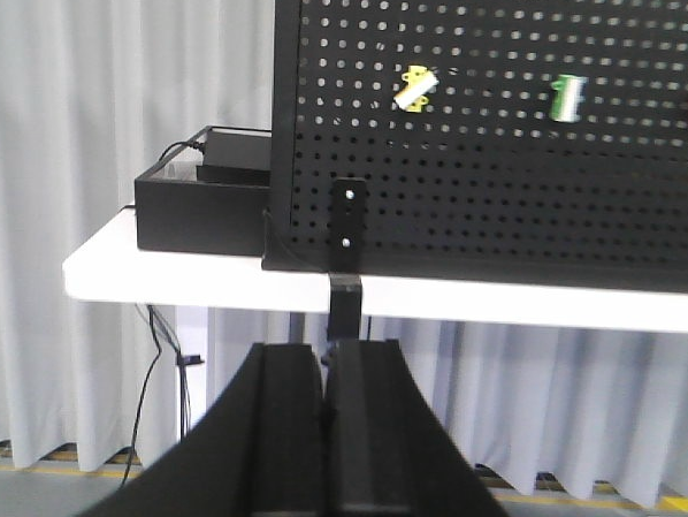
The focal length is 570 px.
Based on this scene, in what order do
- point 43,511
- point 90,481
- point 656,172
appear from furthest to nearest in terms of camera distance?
1. point 90,481
2. point 43,511
3. point 656,172

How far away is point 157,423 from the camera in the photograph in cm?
138.8

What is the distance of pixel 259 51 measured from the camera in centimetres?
114.6

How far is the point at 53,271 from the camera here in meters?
1.282

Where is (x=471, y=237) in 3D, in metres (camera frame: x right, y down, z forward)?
(0.118, -0.019, 0.531)

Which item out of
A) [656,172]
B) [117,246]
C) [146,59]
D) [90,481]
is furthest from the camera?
[90,481]

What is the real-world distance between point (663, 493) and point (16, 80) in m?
1.844

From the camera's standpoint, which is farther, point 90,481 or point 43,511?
point 90,481

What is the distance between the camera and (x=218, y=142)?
0.553 meters

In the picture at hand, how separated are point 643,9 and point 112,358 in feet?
4.184

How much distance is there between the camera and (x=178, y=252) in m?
0.555

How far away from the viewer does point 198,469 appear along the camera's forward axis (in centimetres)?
7.5

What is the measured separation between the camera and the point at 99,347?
1.323 meters

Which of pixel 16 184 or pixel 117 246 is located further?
pixel 16 184

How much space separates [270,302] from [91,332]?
3.100 ft

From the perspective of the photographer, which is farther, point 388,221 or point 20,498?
point 20,498

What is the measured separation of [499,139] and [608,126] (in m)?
0.094

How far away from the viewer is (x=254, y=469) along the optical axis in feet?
0.266

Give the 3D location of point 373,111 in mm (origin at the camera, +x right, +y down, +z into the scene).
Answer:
(25, -127, 486)

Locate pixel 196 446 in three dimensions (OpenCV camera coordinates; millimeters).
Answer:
(-21, 26, 81)

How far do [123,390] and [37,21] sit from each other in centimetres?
85.5

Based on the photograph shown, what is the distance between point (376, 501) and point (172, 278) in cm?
46.7

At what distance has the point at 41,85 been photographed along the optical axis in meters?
1.136
